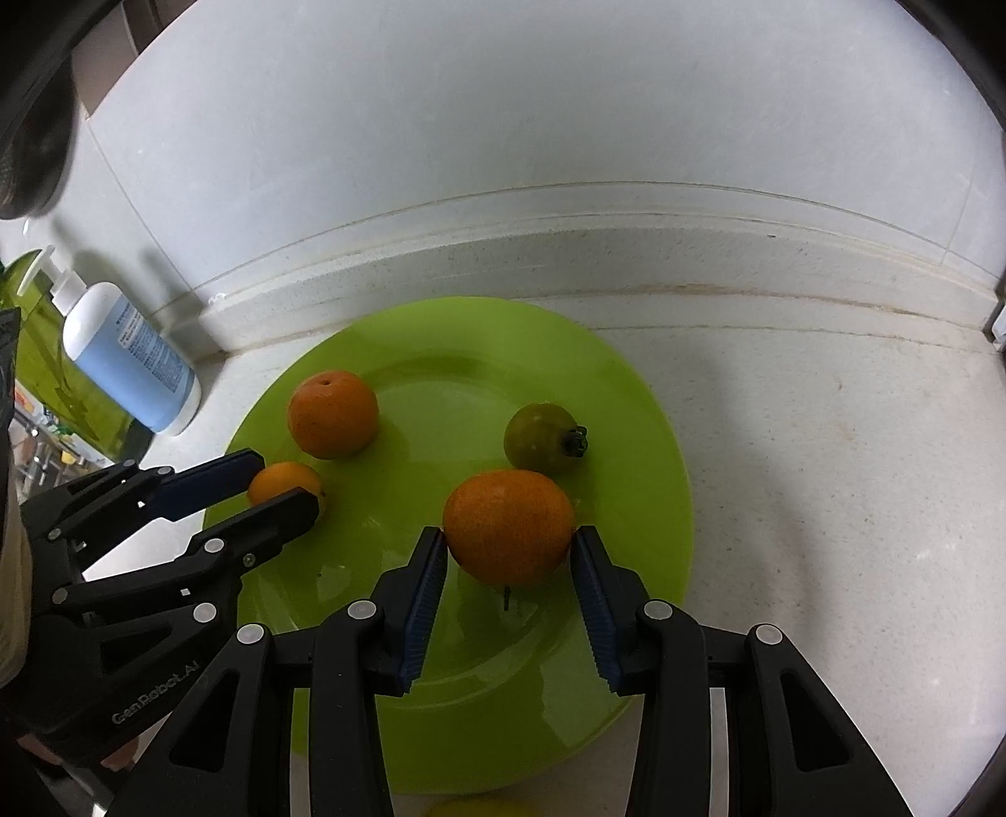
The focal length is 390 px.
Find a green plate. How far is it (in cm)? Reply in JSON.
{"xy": [472, 723], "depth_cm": 10.1}
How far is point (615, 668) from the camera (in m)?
0.067
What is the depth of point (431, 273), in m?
0.202
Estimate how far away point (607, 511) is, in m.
0.132
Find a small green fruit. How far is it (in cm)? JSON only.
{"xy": [542, 438], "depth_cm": 13.4}
